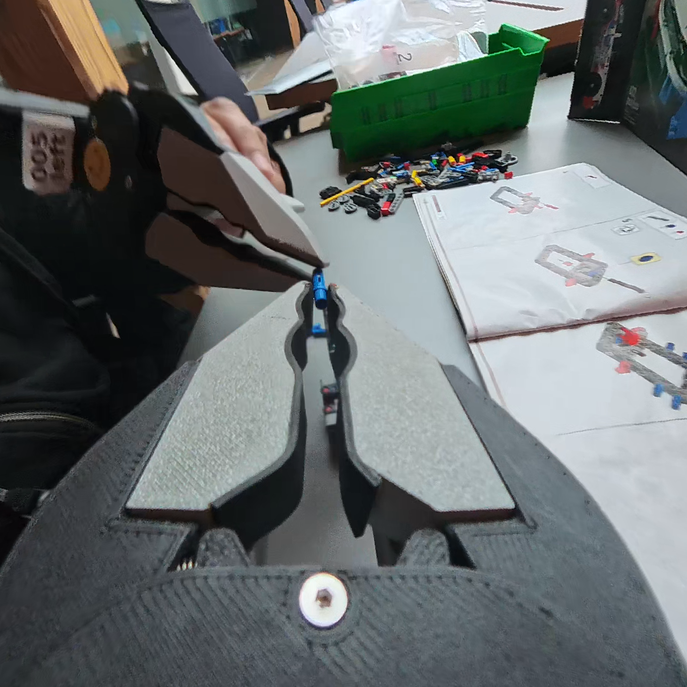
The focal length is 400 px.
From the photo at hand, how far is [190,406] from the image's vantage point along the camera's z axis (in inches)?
3.24

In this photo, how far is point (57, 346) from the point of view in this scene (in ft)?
1.065

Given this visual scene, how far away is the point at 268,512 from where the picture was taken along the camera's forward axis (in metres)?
0.071

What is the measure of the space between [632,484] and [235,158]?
24.3cm

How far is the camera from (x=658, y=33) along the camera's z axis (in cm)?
42.9

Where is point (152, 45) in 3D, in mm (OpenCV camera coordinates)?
(-1940, -3029, 3798)

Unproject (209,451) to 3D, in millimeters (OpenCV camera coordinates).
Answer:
(-25, 20, 73)

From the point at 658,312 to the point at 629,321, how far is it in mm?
21

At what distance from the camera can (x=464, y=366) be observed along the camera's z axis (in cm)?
28.9

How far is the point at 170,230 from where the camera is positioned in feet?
0.609

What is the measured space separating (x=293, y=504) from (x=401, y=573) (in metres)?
0.031

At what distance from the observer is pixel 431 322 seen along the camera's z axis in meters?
0.325

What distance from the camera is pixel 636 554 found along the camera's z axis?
7.46 inches

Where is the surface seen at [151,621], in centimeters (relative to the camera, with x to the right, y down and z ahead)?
(-2.3, 3.3, 4.8)

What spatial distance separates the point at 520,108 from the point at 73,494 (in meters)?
0.673

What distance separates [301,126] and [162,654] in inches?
71.17

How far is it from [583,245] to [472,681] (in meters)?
0.379

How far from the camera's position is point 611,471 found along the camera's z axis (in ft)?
0.709
